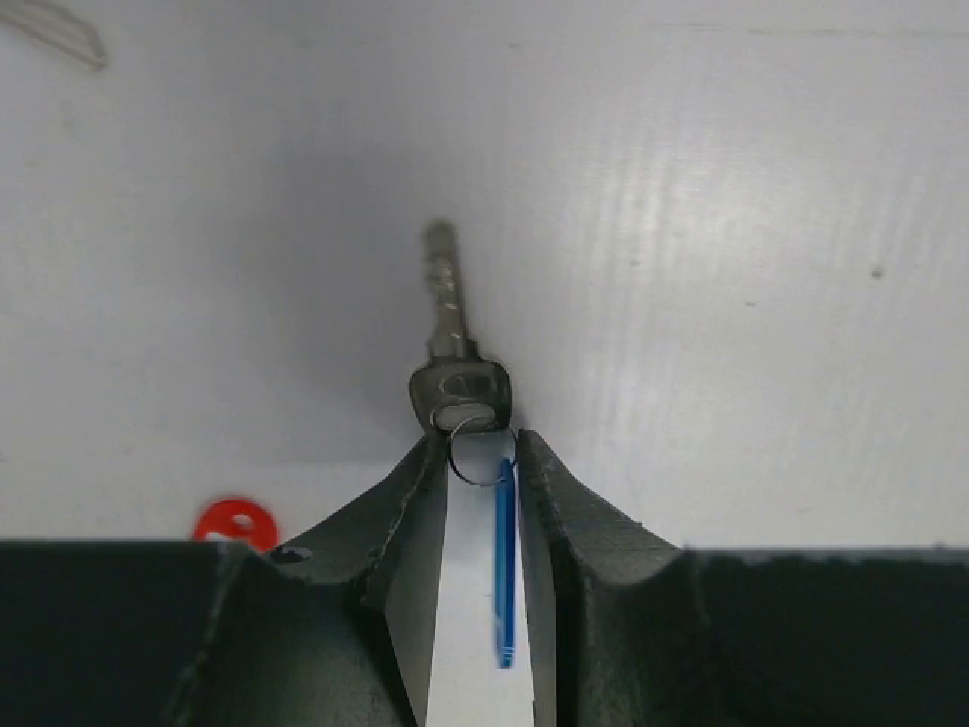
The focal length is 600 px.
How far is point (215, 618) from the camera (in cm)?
3.2
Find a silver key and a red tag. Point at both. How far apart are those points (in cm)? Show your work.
Silver key: at (462, 390), depth ≈ 14.3 cm
Red tag: at (233, 518), depth ≈ 15.8 cm
Offset across the image ≈ 7.1 cm
Depth offset = 15.8 - 14.3 = 1.5 cm
Straight-line distance = √(offset across the image² + depth offset²) = √(7.1² + 1.5²) = 7.3 cm
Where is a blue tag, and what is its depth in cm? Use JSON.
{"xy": [506, 499], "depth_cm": 15.7}
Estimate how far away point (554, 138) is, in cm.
12.3
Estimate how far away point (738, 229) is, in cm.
13.2
